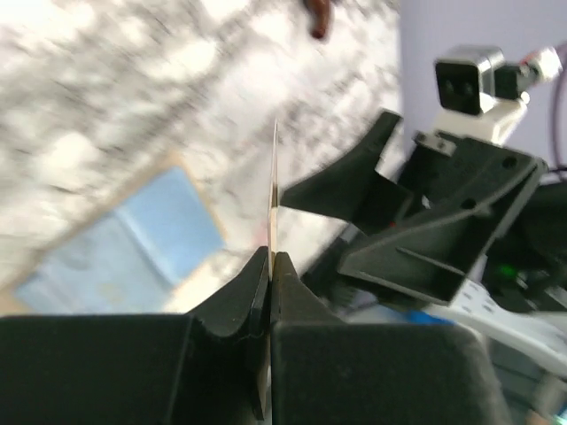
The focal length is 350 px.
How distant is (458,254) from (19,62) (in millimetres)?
280

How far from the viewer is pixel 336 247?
535 mm

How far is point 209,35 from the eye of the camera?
28.9 cm

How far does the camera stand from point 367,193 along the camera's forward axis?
0.30m

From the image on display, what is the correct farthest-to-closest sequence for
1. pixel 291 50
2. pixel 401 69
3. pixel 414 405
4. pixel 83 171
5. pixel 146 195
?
pixel 401 69 > pixel 291 50 > pixel 146 195 > pixel 83 171 > pixel 414 405

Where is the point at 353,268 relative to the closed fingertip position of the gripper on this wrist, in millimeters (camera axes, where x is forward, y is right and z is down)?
(45, 44, 10)

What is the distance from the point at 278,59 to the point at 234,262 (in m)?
0.22

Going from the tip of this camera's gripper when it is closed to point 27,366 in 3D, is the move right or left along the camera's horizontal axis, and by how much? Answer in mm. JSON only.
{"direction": "left", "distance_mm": 16}

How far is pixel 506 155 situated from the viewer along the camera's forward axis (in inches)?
7.87

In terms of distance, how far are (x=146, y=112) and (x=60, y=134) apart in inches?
2.46

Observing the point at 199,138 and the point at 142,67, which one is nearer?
the point at 142,67

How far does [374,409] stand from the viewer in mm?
28

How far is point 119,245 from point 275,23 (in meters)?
0.26

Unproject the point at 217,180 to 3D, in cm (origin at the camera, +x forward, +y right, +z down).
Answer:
(32.6, -6.4, -3.4)

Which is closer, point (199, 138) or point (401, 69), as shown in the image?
point (199, 138)

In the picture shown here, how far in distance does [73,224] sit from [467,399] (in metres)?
0.26

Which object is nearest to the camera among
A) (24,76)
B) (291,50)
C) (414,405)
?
(414,405)

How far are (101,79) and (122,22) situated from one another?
0.137ft

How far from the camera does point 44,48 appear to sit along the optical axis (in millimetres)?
201

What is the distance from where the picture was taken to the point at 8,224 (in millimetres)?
203

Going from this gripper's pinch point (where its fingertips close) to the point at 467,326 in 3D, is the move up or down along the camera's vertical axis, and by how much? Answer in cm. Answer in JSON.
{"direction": "down", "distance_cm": 12.6}

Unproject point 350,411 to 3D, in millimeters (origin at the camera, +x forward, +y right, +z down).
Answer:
(28, 5, 16)

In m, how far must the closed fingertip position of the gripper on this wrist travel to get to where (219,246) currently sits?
0.18

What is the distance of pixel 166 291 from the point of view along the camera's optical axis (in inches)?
11.52

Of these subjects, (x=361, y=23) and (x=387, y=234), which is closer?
(x=387, y=234)

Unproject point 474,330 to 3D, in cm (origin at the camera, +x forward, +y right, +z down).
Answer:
(45.3, 24.8, 15.0)

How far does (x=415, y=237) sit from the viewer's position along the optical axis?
201 mm
